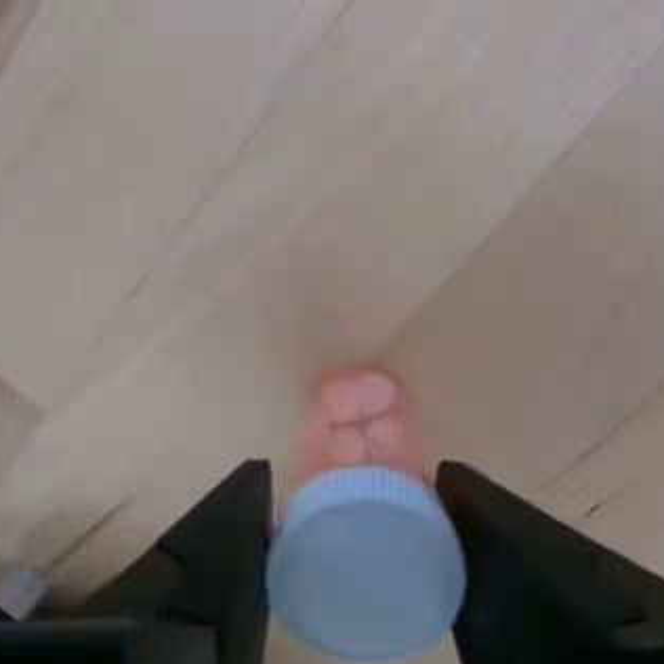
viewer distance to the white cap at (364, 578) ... 9 cm.
